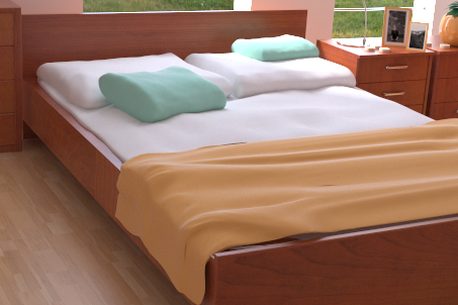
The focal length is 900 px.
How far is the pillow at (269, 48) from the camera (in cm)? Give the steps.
Edge pixels: (232, 51), (314, 44)
True span: about 38.5 cm
Span in pixels = sqrt((314 - 232)^2 + (51 - 44)^2) = 82 px
Distance = focal length * true span / span in pixels = 900 * 38.5 / 82 = 422.6 cm
